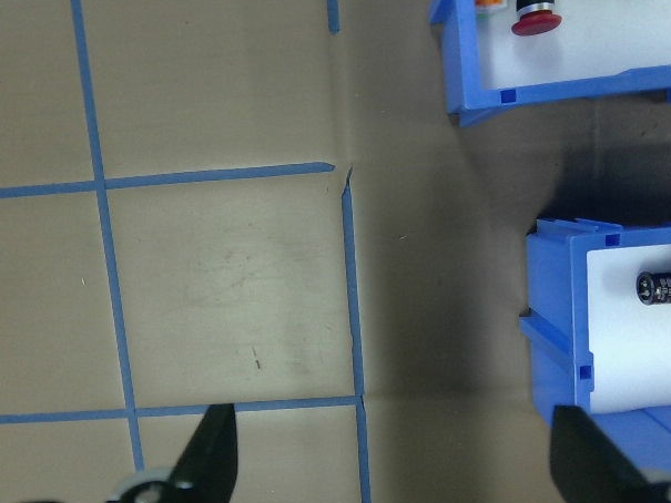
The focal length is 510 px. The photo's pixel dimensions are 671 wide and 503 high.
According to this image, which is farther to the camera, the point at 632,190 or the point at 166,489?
the point at 632,190

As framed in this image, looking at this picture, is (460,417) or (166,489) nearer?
(166,489)

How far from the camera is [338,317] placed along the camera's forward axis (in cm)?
51.4

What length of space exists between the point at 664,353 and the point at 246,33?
1.641 ft

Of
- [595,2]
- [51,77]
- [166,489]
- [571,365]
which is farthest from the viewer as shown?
[51,77]

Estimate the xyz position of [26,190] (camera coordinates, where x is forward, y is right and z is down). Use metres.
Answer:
(0.516, -0.309, -0.062)

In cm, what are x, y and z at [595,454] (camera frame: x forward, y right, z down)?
(11.3, 5.8, 4.5)

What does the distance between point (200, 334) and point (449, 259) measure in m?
0.262

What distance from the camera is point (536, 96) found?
1.123 feet

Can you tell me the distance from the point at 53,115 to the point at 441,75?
0.376 metres

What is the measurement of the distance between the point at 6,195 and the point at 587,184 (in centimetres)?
56.9

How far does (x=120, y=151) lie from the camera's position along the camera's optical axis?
505 mm

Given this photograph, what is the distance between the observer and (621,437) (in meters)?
0.480

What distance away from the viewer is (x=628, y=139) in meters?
0.473

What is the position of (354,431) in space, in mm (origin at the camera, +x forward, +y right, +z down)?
(530, 20, 186)

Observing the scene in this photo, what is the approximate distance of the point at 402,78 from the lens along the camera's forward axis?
479 millimetres

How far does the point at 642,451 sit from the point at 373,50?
44.3cm

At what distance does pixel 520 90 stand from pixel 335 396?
0.340 metres

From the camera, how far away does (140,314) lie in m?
0.527

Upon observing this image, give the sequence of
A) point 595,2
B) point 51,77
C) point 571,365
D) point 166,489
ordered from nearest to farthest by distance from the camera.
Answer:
point 166,489 → point 571,365 → point 595,2 → point 51,77

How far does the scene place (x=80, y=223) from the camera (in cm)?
51.7

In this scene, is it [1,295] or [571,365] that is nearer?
[571,365]

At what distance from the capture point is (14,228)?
0.522m
